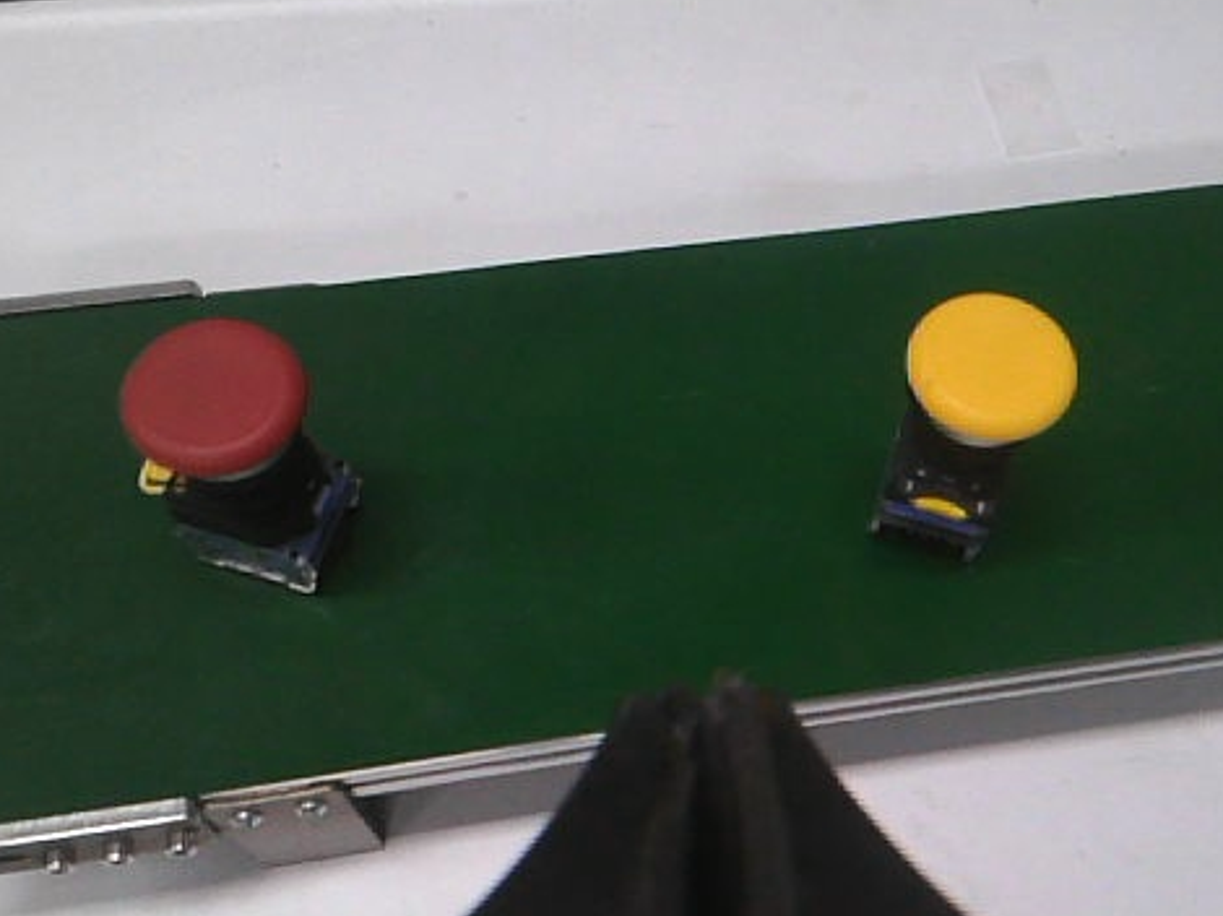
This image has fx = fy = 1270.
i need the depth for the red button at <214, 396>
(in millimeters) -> around 266 millimeters
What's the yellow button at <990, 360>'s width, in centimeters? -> around 3.6 centimeters
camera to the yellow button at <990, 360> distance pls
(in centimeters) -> around 28.0 centimeters
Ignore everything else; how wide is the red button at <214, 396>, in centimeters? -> around 3.6 centimeters
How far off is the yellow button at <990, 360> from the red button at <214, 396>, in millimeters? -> around 165 millimeters
